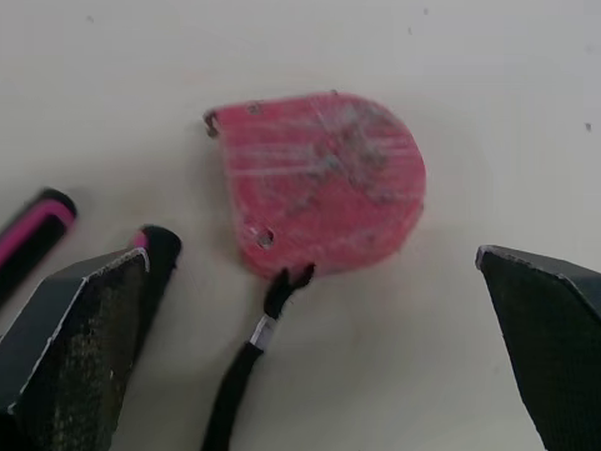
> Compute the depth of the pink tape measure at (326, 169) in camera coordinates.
Maybe 137 millimetres.
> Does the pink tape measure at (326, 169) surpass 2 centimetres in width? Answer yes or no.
Yes.
